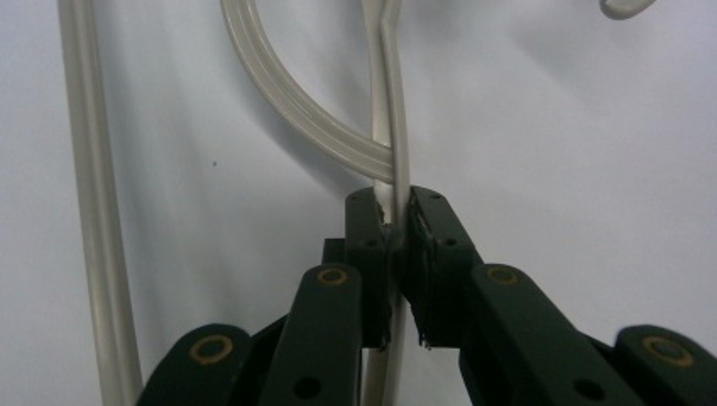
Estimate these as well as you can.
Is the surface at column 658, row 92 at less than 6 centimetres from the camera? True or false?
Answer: false
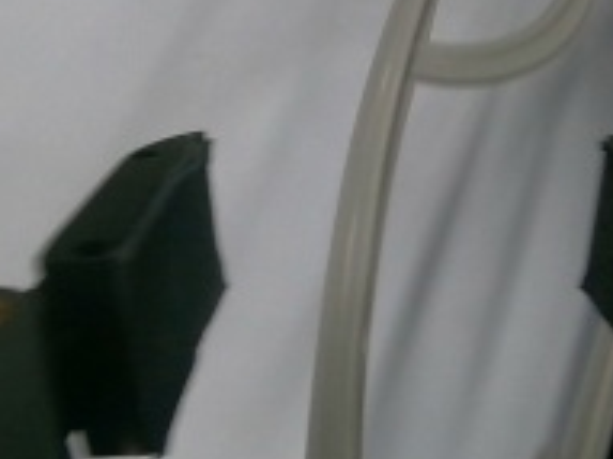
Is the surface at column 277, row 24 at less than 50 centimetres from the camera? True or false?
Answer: true
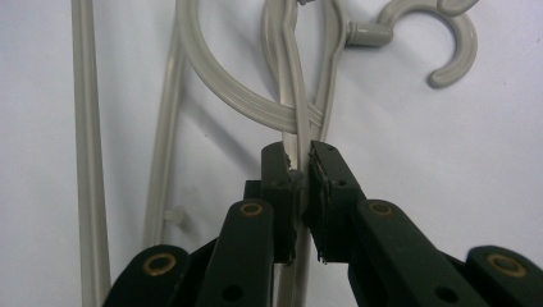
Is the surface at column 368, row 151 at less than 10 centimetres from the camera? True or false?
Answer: false
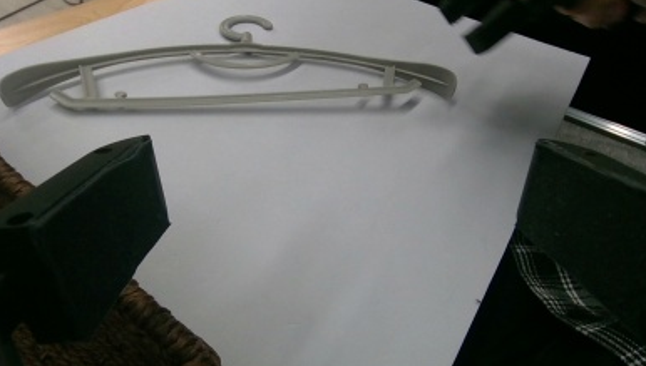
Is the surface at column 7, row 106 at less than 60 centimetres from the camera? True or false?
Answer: true
